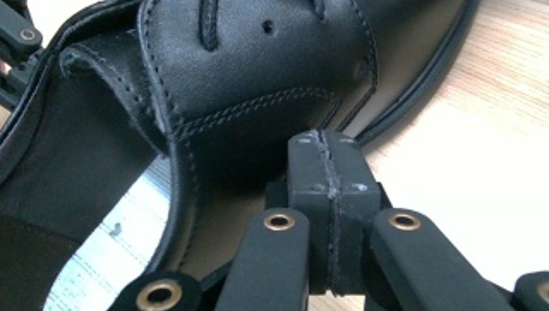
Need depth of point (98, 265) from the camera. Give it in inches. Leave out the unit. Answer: 7.6
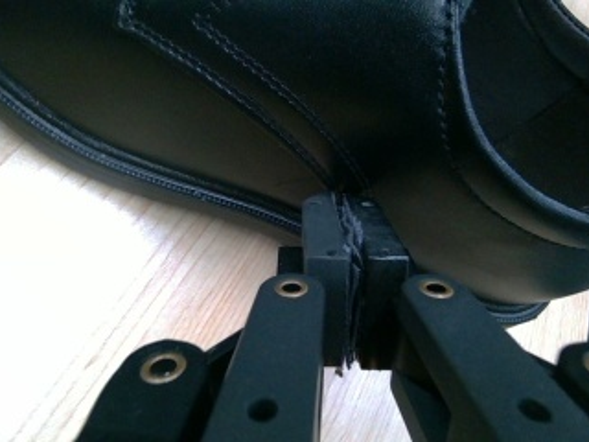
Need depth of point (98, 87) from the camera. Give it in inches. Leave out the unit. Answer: 4.2
